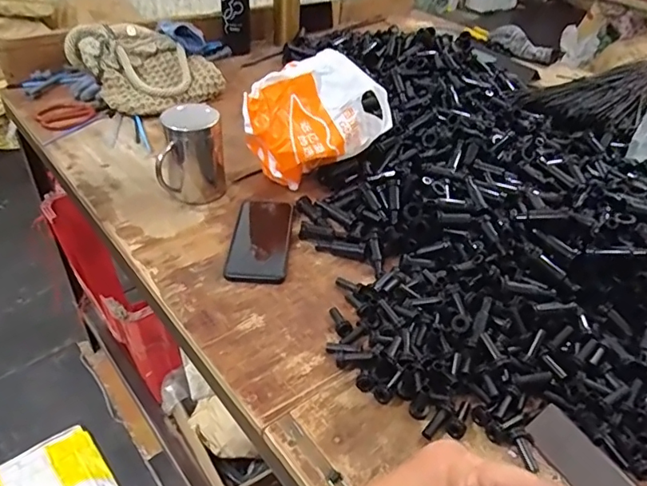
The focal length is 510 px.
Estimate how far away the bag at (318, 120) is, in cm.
74.6
